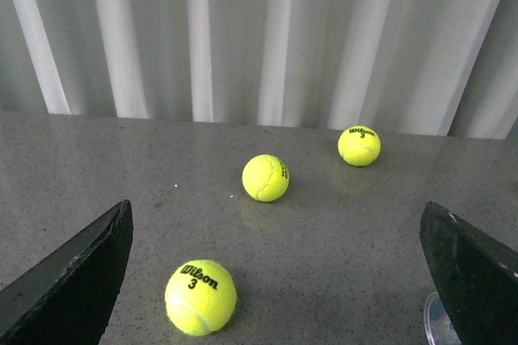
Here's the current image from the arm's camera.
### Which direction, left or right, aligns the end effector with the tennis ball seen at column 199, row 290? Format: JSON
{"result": "left"}

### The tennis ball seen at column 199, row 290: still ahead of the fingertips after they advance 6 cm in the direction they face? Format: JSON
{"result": true}

